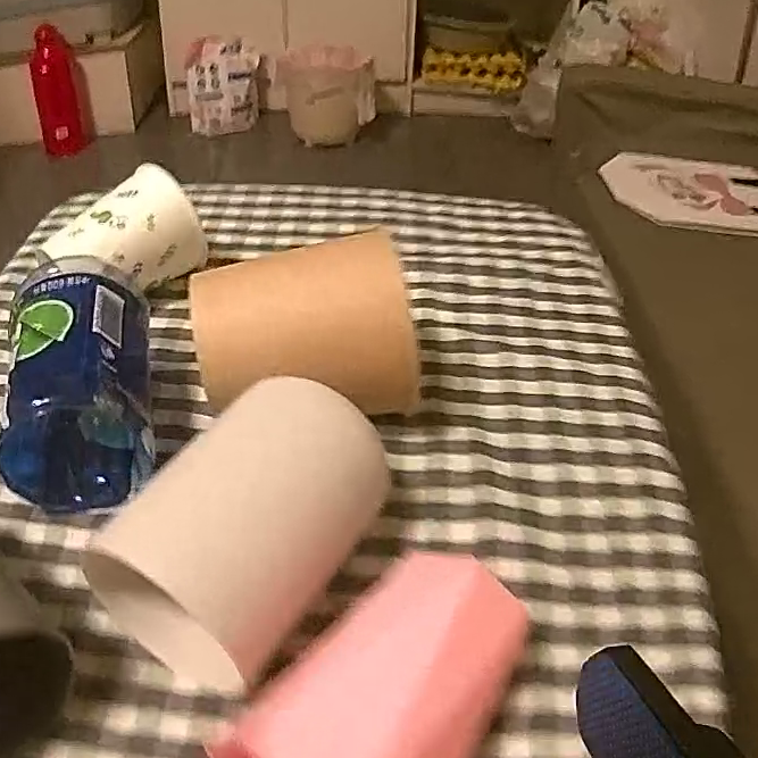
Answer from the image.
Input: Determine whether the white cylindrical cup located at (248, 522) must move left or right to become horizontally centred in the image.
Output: Right
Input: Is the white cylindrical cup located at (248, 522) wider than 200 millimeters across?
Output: Nope
